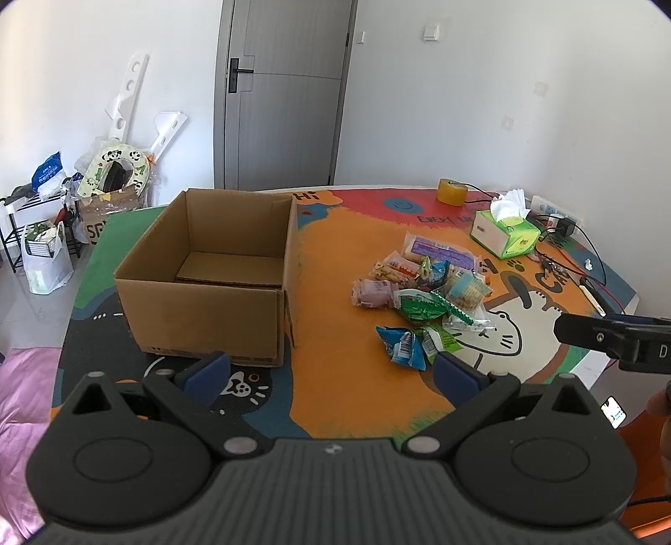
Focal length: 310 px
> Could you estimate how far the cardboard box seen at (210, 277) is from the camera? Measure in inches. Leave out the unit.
15.2
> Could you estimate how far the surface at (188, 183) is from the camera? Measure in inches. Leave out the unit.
71.9
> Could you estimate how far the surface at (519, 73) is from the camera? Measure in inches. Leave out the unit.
30.9
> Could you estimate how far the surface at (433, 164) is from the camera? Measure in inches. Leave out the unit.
52.3
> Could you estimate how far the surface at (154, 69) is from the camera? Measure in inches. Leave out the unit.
51.1
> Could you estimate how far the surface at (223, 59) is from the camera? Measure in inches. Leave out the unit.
57.4
